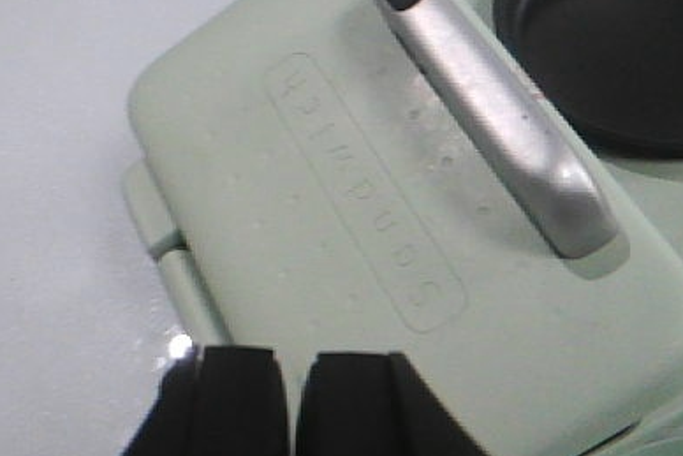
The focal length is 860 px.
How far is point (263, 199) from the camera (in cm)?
37.4
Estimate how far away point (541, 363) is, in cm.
30.4
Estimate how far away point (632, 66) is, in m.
0.435
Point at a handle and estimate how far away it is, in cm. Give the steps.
Pixel: (484, 88)
Endpoints: (461, 128), (526, 79)
Size in the image = √((526 - 461)² + (128 - 79)²) = 81 px
True size ≈ 2.8 cm
Depth = focal length · true size / size in the image = 860 · 2.8 / 81 = 29.7 cm
